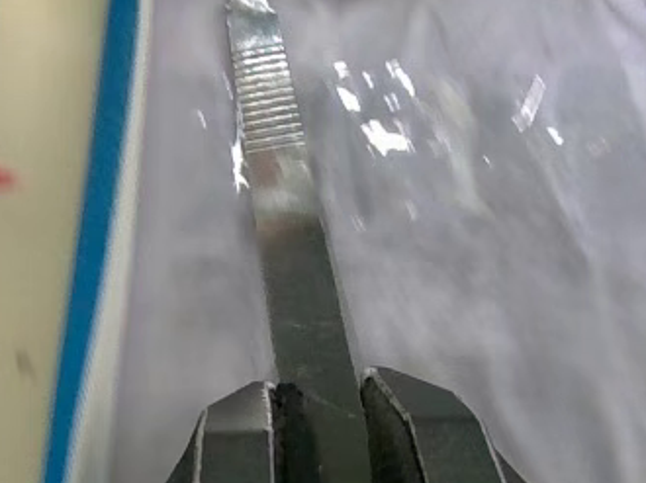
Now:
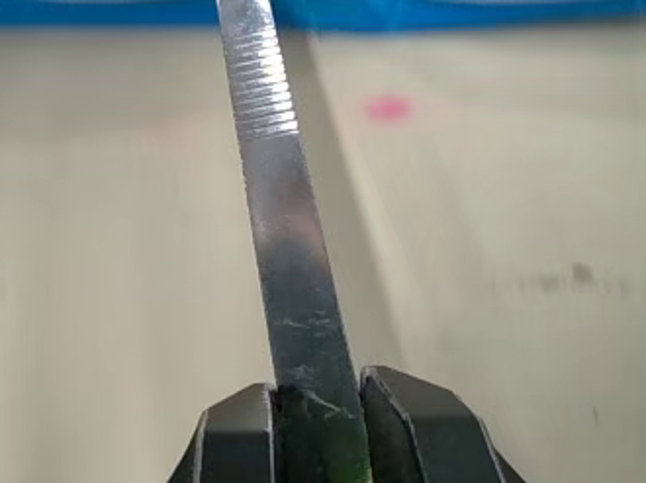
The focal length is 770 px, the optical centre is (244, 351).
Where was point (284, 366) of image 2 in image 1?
on the gripper
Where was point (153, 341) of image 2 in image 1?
out of view
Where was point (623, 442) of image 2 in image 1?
out of view
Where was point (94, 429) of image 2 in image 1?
out of view
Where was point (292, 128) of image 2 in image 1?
moved
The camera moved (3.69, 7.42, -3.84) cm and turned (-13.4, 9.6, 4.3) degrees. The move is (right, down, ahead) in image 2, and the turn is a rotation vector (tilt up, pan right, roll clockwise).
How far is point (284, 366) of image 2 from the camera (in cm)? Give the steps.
Match in image 1: it moves with the camera, so can't triangulate
Depth by eye: about 10.4 cm
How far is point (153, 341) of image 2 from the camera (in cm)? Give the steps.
Match in image 1: out of view, so can't triangulate
Depth by eye: about 14.2 cm
